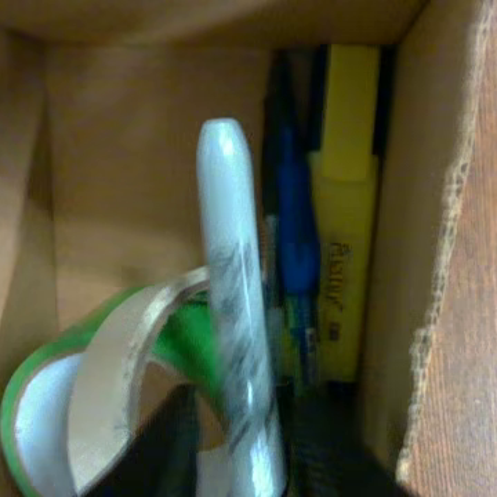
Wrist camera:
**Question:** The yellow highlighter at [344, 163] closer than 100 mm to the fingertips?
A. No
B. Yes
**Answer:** B. Yes

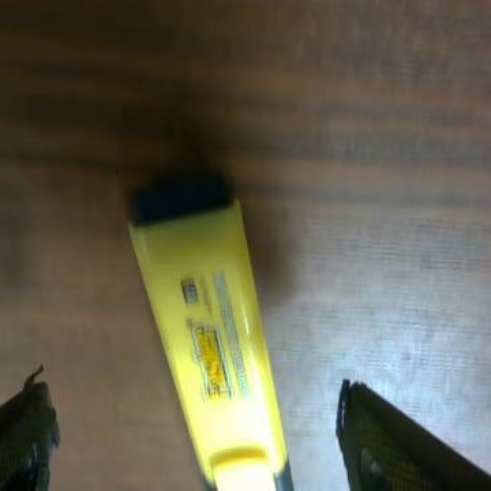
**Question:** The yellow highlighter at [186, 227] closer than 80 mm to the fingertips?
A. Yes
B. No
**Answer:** A. Yes

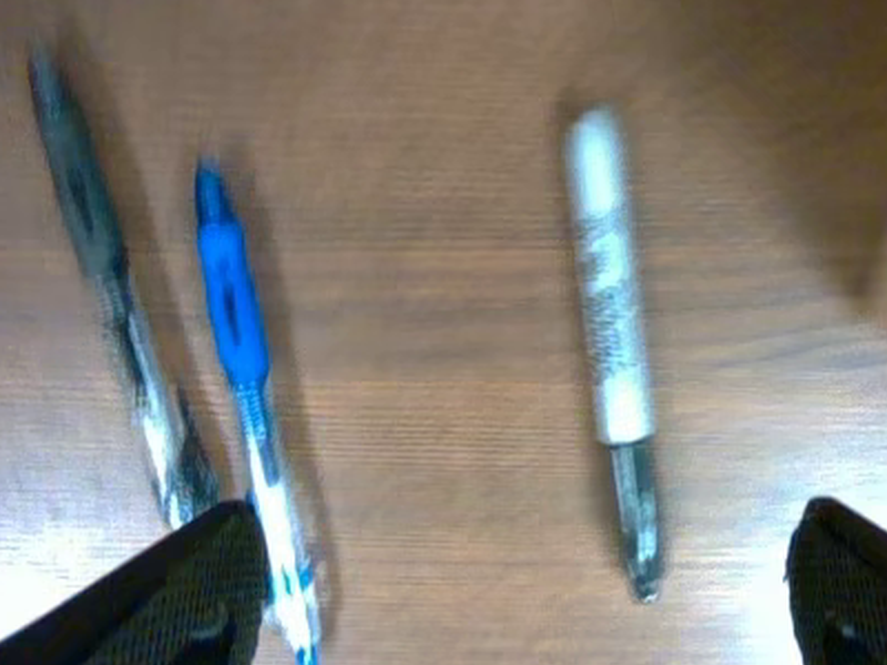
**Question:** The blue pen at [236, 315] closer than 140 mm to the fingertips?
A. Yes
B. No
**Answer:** A. Yes

